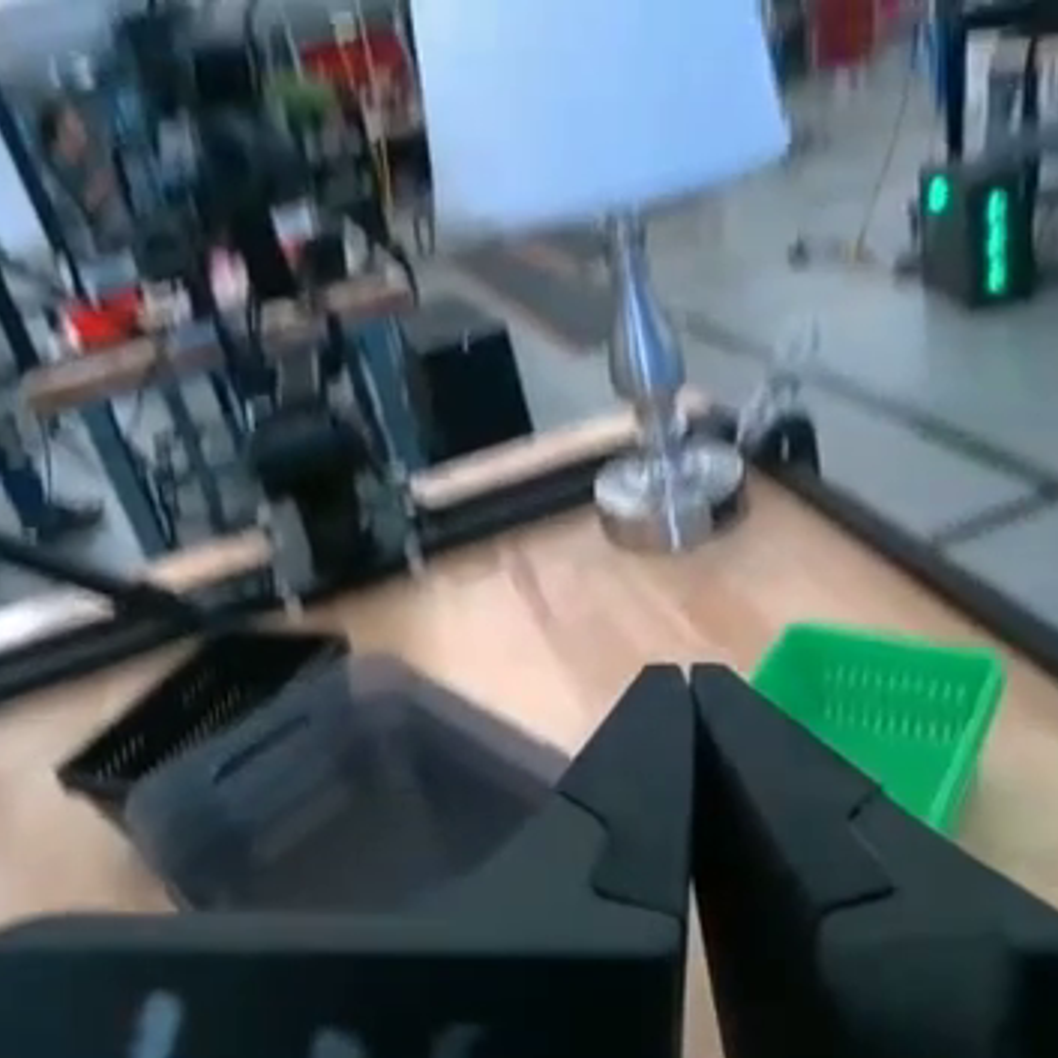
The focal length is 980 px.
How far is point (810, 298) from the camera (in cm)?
385.4
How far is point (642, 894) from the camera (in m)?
0.06
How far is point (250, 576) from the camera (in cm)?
83.1
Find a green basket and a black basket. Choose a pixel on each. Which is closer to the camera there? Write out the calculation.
Green basket: at (897, 693), depth ≈ 50.7 cm
Black basket: at (244, 663), depth ≈ 68.7 cm
Comparison: 50.7 < 68.7
Answer: green basket
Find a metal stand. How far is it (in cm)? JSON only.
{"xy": [669, 490], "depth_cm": 76.9}
